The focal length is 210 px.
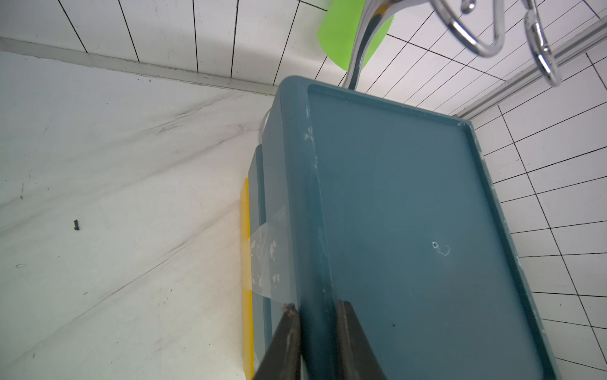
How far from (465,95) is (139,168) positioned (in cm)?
75.3

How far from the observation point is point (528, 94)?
55.7 cm

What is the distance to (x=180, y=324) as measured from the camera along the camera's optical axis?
0.795ft

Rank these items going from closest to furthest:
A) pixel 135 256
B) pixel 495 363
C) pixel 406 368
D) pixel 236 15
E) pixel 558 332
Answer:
1. pixel 406 368
2. pixel 495 363
3. pixel 135 256
4. pixel 236 15
5. pixel 558 332

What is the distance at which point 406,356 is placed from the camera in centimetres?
10.4

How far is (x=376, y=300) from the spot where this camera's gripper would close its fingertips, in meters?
0.034

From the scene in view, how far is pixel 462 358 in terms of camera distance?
118 millimetres

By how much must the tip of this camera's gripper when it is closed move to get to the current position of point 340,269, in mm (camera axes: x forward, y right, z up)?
(8, 13, 15)

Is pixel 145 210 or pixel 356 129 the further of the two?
pixel 145 210

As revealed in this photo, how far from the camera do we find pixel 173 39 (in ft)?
1.022

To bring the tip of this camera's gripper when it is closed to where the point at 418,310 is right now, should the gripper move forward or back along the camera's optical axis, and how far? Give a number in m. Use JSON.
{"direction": "forward", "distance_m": 0.020}

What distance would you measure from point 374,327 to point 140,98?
0.381 m

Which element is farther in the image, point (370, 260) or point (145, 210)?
point (145, 210)

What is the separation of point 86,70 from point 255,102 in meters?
0.221

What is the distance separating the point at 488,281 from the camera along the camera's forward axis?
0.147 meters

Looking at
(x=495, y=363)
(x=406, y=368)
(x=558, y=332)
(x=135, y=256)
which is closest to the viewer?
(x=406, y=368)

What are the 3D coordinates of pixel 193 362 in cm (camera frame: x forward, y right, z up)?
(23.7, -13.3, -18.0)

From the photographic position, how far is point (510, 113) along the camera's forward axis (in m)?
0.591

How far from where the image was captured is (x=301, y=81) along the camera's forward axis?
0.406 feet

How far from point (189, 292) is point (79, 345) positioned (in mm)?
96

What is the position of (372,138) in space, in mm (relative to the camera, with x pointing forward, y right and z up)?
(141, 40, 32)

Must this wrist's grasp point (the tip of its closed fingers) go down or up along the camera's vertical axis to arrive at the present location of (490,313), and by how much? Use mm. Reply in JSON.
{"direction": "down", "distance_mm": 25}

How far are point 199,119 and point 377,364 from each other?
1.169 feet

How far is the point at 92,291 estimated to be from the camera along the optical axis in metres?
0.220

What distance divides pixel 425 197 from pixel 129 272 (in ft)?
1.005

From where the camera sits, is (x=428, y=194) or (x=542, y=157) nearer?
(x=428, y=194)

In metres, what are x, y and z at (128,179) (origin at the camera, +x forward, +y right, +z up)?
(0.262, -0.228, 0.012)
